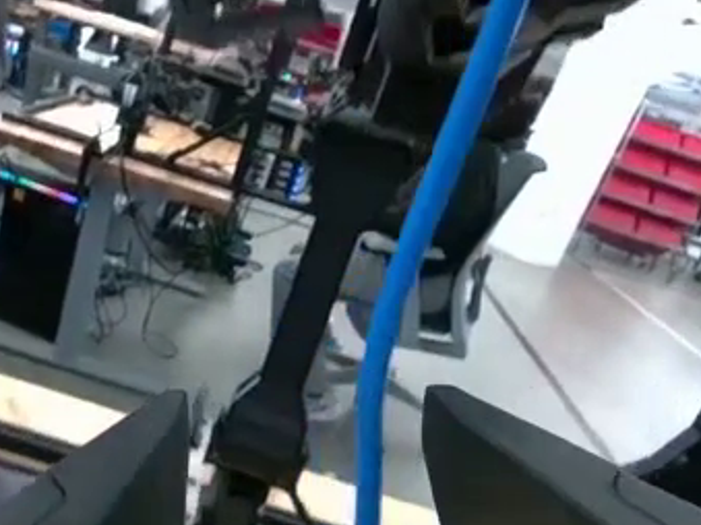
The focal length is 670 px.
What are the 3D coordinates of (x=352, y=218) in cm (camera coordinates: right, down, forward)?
(0.0, -3.5, 54.7)

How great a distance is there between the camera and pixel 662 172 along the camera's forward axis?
18.747ft

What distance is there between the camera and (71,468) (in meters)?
0.070

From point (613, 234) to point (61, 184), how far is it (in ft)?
16.080

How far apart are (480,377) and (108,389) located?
1913 mm

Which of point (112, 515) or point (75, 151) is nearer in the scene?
point (112, 515)

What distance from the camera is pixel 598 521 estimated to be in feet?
0.215

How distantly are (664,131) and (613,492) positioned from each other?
6.078 m

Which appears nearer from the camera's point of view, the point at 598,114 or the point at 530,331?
the point at 530,331

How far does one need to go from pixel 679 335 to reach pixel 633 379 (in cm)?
147.9

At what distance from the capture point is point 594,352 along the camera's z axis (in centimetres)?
440.0

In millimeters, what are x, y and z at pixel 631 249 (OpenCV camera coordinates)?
(2285, -99, 5993)

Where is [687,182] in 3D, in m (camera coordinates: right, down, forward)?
(2.563, -0.603, 5.696)

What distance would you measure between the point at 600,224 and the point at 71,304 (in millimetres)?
4824

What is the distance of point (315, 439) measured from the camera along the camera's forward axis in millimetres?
2373

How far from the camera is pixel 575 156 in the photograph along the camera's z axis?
5.591m

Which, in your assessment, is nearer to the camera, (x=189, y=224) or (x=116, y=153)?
(x=116, y=153)

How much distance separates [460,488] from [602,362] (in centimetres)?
446.4

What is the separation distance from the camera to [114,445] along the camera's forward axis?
0.252 ft

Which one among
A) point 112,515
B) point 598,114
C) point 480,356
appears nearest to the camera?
point 112,515

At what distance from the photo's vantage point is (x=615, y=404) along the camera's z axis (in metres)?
3.667

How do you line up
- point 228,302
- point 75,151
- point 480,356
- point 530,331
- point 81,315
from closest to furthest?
point 75,151
point 81,315
point 228,302
point 480,356
point 530,331

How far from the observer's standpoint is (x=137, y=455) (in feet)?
0.244
